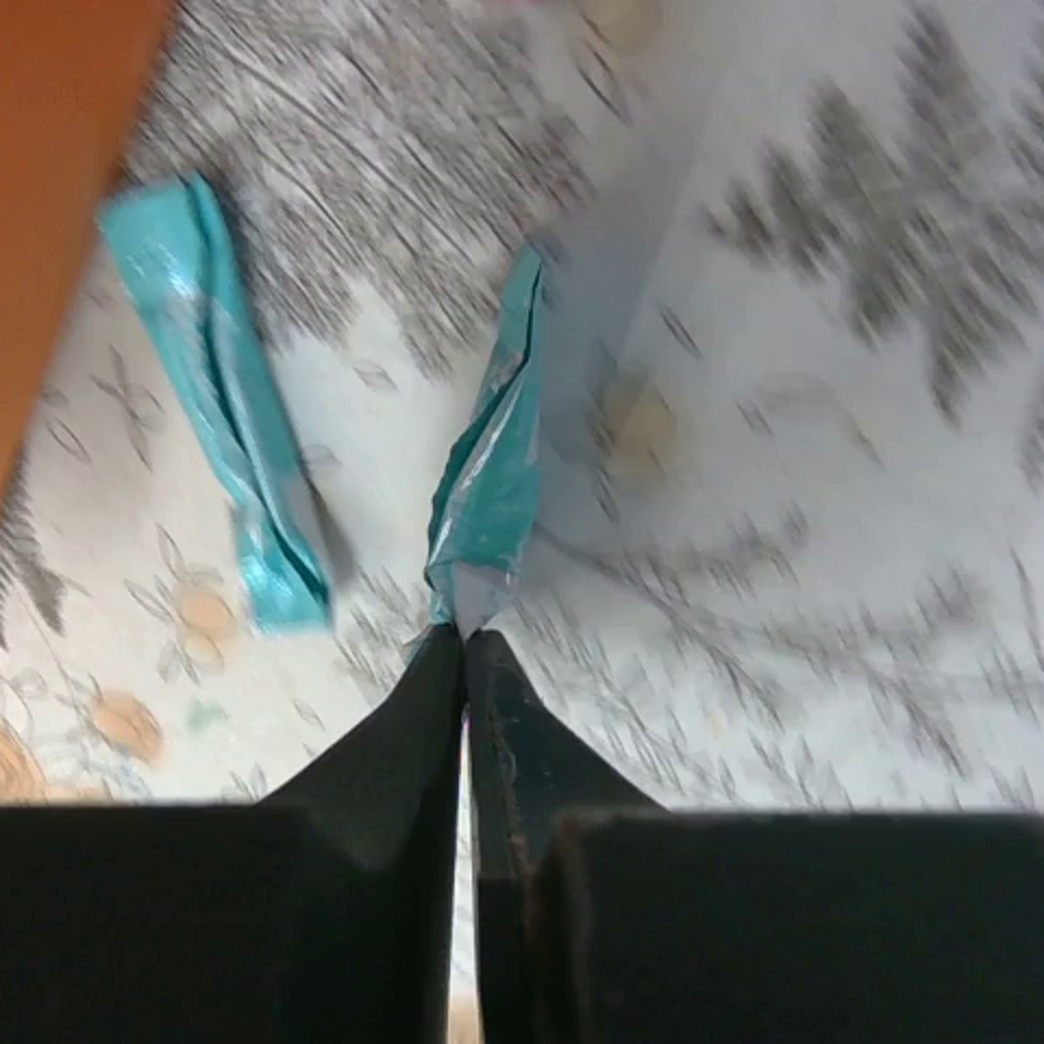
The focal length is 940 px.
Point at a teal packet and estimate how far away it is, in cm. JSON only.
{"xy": [159, 222], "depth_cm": 14.1}
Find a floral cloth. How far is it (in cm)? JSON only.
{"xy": [953, 566], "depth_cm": 12.9}
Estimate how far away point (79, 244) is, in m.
0.147
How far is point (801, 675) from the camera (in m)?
0.144
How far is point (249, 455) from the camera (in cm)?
15.0
